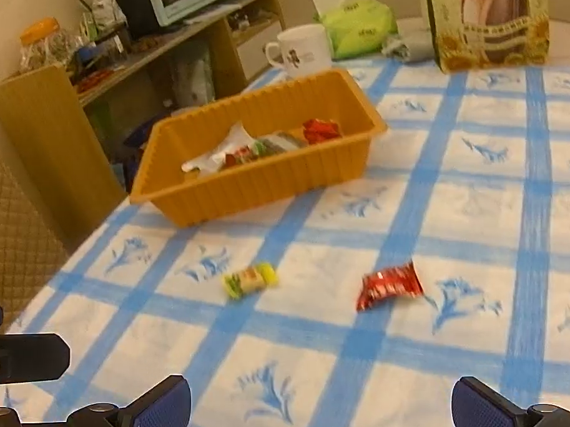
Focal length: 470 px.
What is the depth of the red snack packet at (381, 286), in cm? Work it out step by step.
Real size ≈ 4.8 cm
Edges: (359, 292), (418, 278)
Size in the image = √((418 − 359)² + (292 − 278)²) = 61 px
Depth = focal length × real size ÷ size in the image = 470 × 4.8 ÷ 61 = 37.0 cm
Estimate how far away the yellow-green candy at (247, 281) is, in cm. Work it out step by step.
Real size ≈ 4.9 cm
Edges: (224, 289), (276, 272)
Size in the image = √((276 − 224)² + (289 − 272)²) = 55 px
Depth = focal length × real size ÷ size in the image = 470 × 4.9 ÷ 55 = 41.9 cm
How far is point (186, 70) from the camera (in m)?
1.353
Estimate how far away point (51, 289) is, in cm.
49.0
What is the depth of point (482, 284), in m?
0.363
